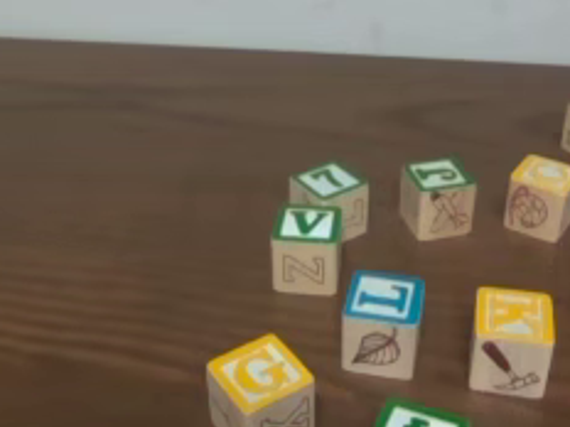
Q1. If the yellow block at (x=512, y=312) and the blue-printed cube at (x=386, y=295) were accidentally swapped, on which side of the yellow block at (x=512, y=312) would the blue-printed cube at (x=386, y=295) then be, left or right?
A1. right

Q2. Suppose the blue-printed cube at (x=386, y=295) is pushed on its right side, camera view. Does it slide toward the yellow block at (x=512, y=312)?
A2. no

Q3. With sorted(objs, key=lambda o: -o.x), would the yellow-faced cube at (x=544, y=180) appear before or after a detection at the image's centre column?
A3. before

